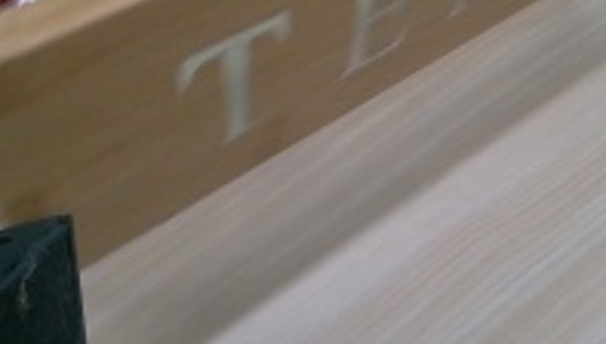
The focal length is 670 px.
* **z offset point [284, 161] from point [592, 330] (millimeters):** 29
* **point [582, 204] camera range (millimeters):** 201
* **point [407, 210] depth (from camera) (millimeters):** 195
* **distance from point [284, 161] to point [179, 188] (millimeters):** 36
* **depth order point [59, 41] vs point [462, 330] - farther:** point [462, 330]
